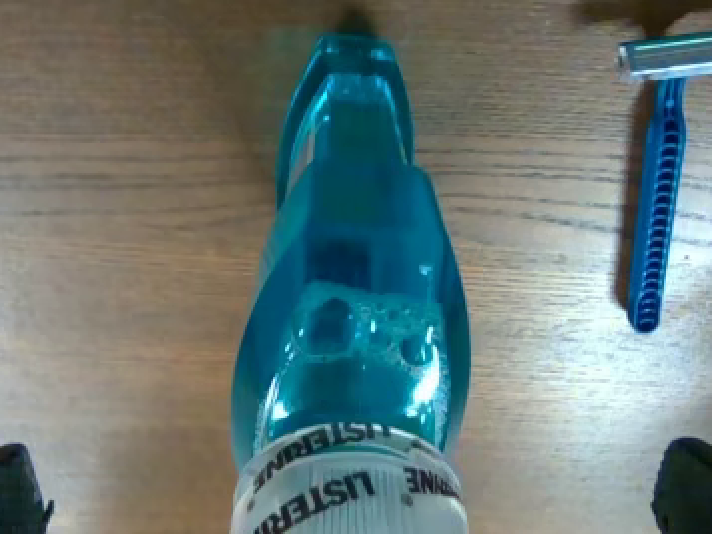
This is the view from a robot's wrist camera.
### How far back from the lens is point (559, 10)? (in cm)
Its depth is about 19.7 centimeters.

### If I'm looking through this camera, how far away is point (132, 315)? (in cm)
Depth: 25.2 centimeters.

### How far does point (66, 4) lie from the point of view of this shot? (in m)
0.192 meters or so.

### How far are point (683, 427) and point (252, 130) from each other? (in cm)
They're about 22.9 centimeters apart.

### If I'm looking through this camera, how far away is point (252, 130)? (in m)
Point (252, 130) sits about 0.214 meters away.

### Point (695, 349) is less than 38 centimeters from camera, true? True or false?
true

